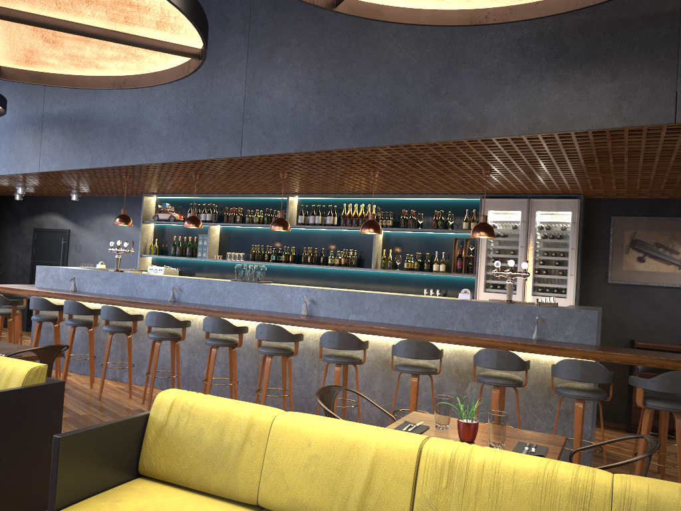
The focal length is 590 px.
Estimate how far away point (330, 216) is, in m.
8.601
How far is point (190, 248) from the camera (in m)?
9.706
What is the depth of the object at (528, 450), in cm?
299.8
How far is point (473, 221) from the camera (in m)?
7.739
